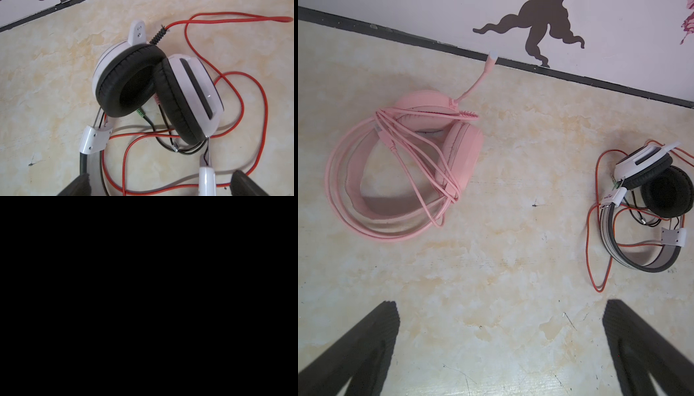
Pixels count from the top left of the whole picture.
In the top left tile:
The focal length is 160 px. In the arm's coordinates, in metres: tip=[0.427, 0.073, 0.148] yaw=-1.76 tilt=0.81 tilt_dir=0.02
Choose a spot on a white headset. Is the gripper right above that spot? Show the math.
White headset: pixel (194, 85)
Spot straight below the gripper: (179, 160)
Error right in the image ≈ 0.027 m
Error up in the image ≈ 0.068 m
Image right, in the arm's axes = (cos(yaw), sin(yaw)) = (cos(-1.76), sin(-1.76)) = (-0.188, -0.982)
Image up, in the arm's axes = (-sin(yaw), cos(yaw)) = (0.982, -0.188)
Move = error right × image right + error up × image up = 0.027 × (-0.188, -0.982) + 0.068 × (0.982, -0.188) = (0.062, -0.039) m
Goal = tip + move = (0.427, 0.073) + (0.062, -0.039) = (0.489, 0.034) m
Distance to move = √(0.062² + (-0.039)²) = 0.073 m
Lined up (within 0.02 m)? 0.073 ≥ 0.02, so no
